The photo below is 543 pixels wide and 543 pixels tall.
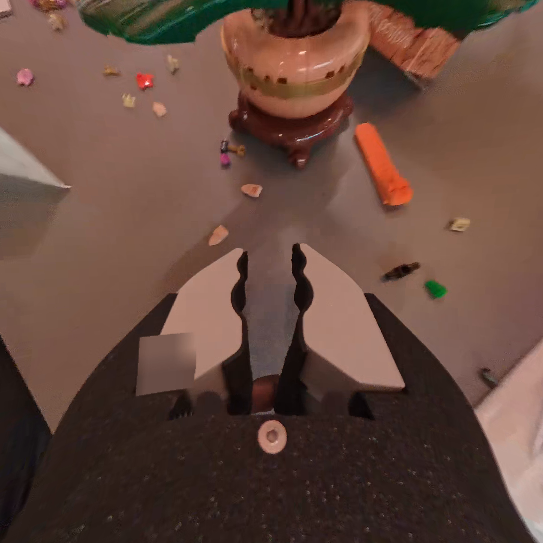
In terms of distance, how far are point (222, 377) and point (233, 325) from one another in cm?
1.7

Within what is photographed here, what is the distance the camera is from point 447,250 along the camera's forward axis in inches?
6.46

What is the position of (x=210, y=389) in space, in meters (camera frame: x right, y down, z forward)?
(-0.017, 0.032, 0.066)

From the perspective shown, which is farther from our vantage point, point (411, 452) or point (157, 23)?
point (157, 23)

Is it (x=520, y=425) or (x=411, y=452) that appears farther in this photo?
(x=520, y=425)

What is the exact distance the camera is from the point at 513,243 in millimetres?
163

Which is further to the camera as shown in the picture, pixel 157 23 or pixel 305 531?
pixel 157 23

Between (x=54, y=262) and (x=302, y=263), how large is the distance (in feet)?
0.58

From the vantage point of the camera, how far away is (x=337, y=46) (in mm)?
119

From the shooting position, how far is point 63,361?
155 mm

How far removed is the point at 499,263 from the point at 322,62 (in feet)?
0.55

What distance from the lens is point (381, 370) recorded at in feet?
0.22

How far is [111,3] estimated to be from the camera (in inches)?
3.09

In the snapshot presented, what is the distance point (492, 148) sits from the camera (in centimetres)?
18.3

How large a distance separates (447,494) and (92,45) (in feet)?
1.21

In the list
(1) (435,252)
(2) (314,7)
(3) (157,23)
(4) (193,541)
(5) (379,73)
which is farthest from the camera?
(5) (379,73)

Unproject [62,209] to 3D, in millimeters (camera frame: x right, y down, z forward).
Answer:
(-157, -47, 183)

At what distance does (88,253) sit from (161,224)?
5.5cm

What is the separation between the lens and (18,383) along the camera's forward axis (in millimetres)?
239

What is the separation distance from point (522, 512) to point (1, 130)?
343 millimetres

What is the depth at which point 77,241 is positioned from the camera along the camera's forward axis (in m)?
0.18

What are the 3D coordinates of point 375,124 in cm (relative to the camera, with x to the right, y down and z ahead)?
(8.4, -11.9, 19.3)

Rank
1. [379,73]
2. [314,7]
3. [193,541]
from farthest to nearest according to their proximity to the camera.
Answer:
[379,73] > [314,7] > [193,541]
